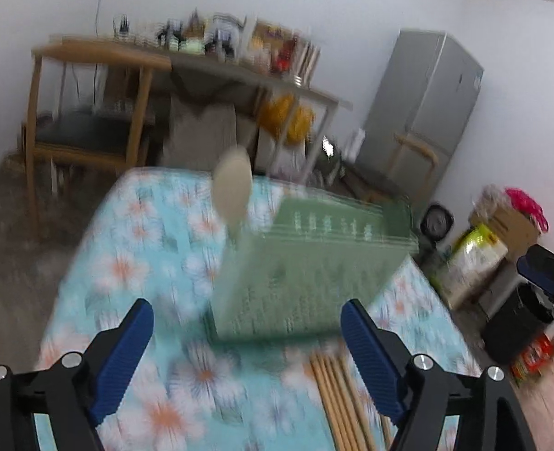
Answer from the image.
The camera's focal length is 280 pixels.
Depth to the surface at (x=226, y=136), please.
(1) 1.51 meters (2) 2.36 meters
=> 1
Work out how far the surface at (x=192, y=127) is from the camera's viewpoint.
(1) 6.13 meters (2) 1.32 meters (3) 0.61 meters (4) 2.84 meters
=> 2
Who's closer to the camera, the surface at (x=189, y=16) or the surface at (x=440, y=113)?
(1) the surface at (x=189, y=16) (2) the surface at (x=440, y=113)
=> 1
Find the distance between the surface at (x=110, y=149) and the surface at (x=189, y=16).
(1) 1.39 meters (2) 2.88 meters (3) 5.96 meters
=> 1
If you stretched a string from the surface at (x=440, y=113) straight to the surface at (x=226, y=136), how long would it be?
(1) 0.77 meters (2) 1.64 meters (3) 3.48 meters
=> 2
